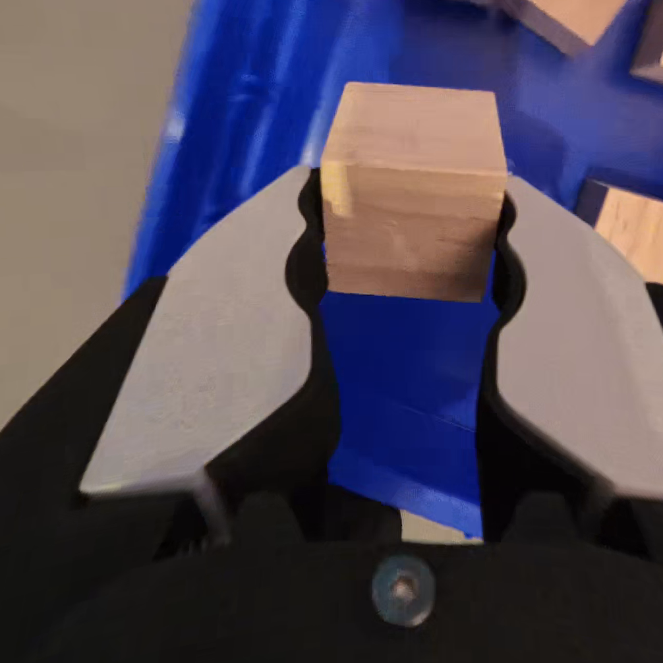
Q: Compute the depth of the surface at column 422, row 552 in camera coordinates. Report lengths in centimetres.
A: 5.6 cm
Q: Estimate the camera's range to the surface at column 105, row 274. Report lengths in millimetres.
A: 296 mm
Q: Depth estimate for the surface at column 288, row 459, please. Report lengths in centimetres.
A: 7.6 cm
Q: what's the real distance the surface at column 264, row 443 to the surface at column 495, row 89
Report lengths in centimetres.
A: 20.3 cm
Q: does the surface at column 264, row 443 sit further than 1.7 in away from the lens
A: Yes
